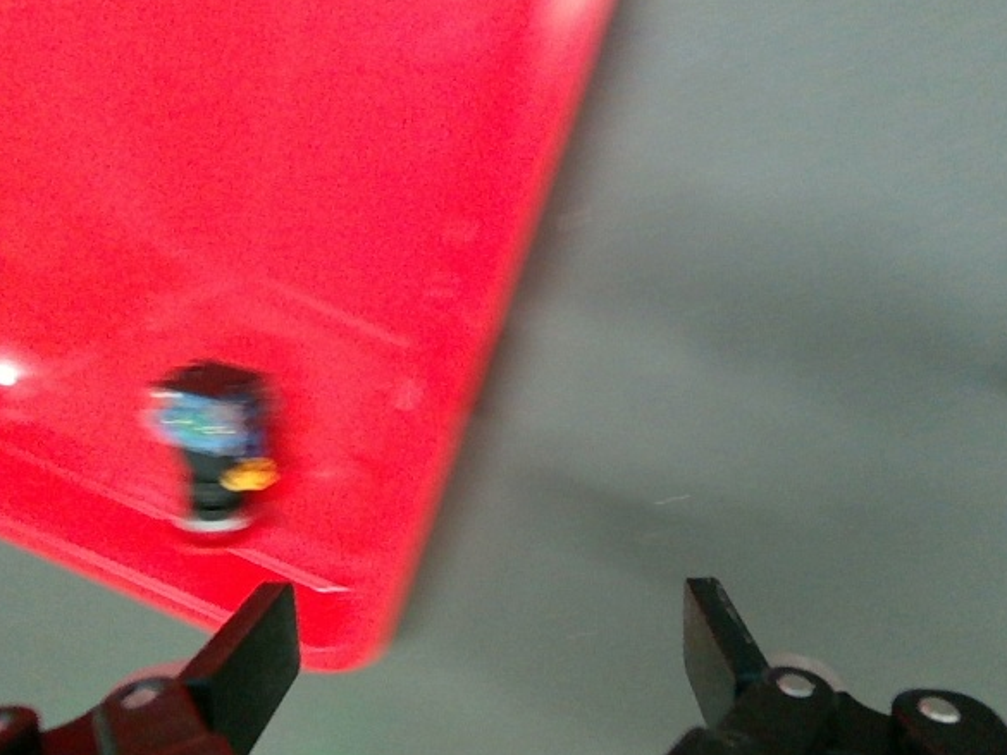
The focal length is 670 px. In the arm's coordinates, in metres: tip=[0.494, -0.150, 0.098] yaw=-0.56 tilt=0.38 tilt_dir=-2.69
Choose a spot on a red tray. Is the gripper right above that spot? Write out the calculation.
Red tray: pixel (272, 165)
Spot straight below the gripper: (563, 428)
Offset right in the image ≈ -0.103 m
Offset up in the image ≈ 0.098 m
Image right, in the arm's axes = (cos(yaw), sin(yaw)) = (cos(-0.56), sin(-0.56)) = (0.847, -0.531)
Image up, in the arm's axes = (-sin(yaw), cos(yaw)) = (0.531, 0.847)
Move = offset right × image right + offset up × image up = -0.103 × (0.847, -0.531) + 0.098 × (0.531, 0.847) = (-0.035, 0.138) m
New position = tip + move = (0.494, -0.150) + (-0.035, 0.138) = (0.459, -0.012) m
Distance to move = √((-0.035)² + 0.138²) = 0.142 m
Lined up (within 0.02 m)? 0.142 ≥ 0.02, so no
